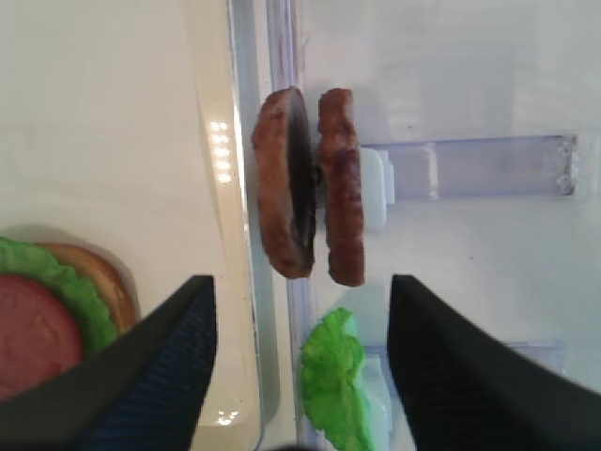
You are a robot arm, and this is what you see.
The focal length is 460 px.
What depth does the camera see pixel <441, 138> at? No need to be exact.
26 centimetres from the camera.
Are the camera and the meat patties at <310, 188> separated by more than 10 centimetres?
Yes.
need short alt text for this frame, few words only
Gripper above toy burger ingredients
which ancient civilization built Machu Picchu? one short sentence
The Inca built Machu Picchu.
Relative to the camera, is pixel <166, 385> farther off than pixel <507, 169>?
No.
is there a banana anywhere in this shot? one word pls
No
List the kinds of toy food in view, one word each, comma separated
patty, lettuce, bun, tomato
